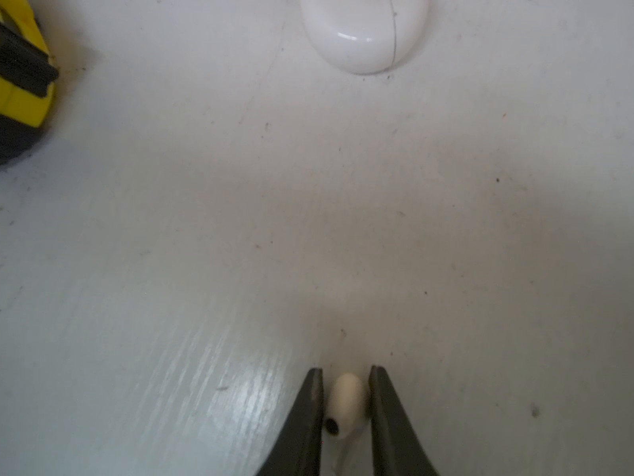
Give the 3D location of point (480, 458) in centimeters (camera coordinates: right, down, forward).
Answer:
(5.9, 7.4, 9.1)

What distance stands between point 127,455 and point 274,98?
13.6 centimetres

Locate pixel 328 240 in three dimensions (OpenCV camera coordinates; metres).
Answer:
(0.005, 0.001, 0.105)

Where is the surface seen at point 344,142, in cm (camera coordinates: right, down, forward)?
(1.2, -3.6, 10.7)

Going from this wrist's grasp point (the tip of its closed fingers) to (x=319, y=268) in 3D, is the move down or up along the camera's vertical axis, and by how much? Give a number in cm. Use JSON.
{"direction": "up", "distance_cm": 3.7}

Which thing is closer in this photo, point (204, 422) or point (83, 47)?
point (204, 422)

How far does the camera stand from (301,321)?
0.341ft

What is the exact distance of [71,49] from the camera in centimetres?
12.8

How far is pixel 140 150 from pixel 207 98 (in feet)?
0.111

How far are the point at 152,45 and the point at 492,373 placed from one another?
7.32 inches

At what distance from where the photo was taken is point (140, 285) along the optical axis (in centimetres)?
11.1

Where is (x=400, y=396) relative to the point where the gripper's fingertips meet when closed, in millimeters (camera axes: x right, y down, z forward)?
(21, 7, 2)

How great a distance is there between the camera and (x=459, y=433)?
0.093 m

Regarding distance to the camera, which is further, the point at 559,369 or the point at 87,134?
the point at 87,134

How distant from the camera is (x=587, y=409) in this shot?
3.43 inches

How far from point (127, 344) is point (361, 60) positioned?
133mm

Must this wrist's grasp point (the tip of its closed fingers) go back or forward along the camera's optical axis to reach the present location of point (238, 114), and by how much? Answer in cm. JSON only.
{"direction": "forward", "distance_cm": 1.8}

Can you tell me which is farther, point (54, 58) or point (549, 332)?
point (54, 58)

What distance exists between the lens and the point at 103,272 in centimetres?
11.4

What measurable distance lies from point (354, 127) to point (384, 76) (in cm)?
2.4

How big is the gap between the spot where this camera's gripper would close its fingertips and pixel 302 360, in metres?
0.018

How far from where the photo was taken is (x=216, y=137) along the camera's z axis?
114mm

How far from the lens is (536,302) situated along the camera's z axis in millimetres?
93

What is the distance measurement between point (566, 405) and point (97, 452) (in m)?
0.169

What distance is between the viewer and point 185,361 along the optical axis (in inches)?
4.20
